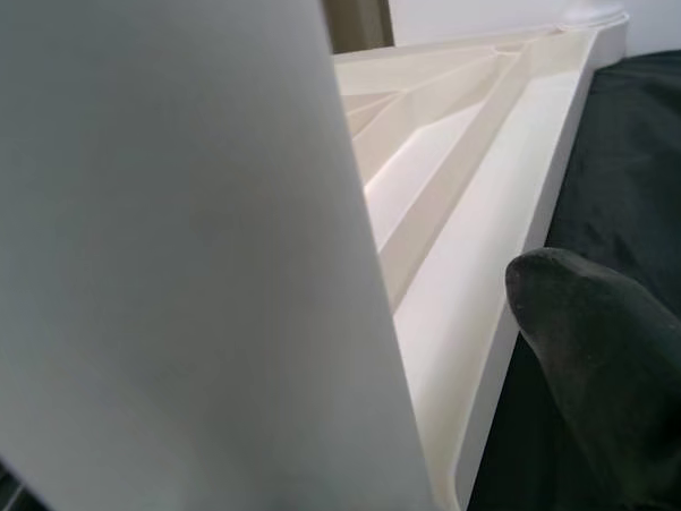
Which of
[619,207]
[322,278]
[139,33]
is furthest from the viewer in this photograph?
[619,207]

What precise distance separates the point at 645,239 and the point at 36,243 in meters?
0.240

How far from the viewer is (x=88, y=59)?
0.151ft

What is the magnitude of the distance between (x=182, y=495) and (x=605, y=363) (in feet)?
0.211

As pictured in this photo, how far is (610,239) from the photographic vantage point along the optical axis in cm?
21.8

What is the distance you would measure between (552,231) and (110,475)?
21.9cm

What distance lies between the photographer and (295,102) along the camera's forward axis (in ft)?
0.251

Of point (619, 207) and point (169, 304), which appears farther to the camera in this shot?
point (619, 207)

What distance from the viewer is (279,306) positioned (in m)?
0.063

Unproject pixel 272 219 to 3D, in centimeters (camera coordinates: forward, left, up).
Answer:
(6.2, 0.9, 0.5)

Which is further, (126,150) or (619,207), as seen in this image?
(619,207)

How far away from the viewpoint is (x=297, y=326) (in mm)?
66

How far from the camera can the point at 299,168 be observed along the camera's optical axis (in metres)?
0.068

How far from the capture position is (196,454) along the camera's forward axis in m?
0.061

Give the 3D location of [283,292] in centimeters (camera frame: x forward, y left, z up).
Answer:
(6.4, 0.8, -0.5)

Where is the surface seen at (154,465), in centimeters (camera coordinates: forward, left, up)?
(5.9, 2.4, -2.7)

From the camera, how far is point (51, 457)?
2.22 inches

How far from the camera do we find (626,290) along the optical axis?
7.8 cm

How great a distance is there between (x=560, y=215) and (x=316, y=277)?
211 mm

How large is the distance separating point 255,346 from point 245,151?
0.026m

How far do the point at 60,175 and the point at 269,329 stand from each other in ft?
0.102

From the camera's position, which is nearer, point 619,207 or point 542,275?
point 542,275

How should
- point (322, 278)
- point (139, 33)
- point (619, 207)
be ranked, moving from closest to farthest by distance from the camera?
1. point (139, 33)
2. point (322, 278)
3. point (619, 207)
